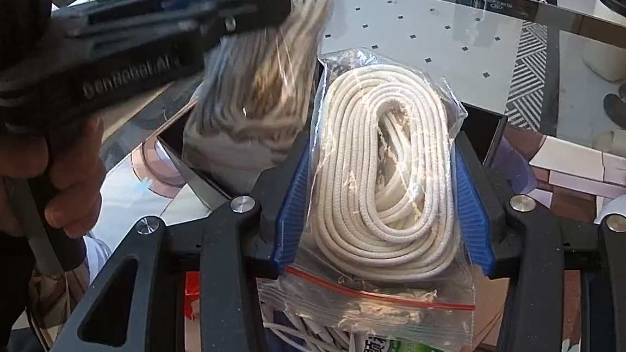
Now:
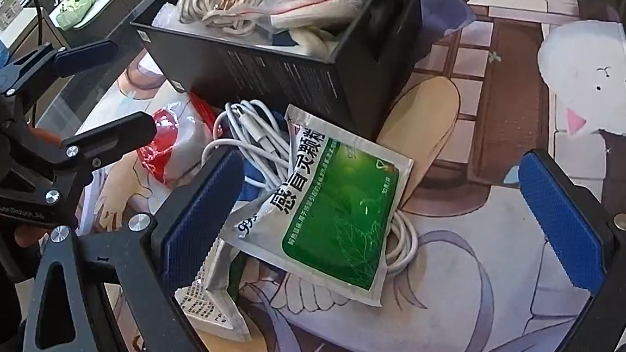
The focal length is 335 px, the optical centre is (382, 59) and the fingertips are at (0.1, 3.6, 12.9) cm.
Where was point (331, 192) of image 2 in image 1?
out of view
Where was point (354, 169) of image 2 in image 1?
out of view
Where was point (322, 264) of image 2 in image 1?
out of view
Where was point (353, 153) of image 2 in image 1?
[412, 349]
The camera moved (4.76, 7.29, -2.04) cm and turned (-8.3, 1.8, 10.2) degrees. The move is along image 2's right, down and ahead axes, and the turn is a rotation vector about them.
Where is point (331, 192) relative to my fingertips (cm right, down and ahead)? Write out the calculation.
In image 1: out of view, so can't triangulate
Depth by eye ≈ 13.4 cm
Right of the camera ≈ -2.2 cm
Down from the camera ≈ 5.7 cm
From the fingertips = (right, down, depth) - fingertips = (-2.2, 5.7, 13.4) - (0.1, 3.6, 12.9) = (-2.3, 2.1, 0.5) cm
Between the fingers? no
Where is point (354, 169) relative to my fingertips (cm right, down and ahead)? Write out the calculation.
In image 1: out of view, so can't triangulate
Depth by eye ≈ 14.9 cm
Right of the camera ≈ -1.3 cm
Down from the camera ≈ 5.1 cm
From the fingertips = (right, down, depth) - fingertips = (-1.3, 5.1, 14.9) - (0.1, 3.6, 12.9) = (-1.4, 1.5, 2.0) cm
Between the fingers? no
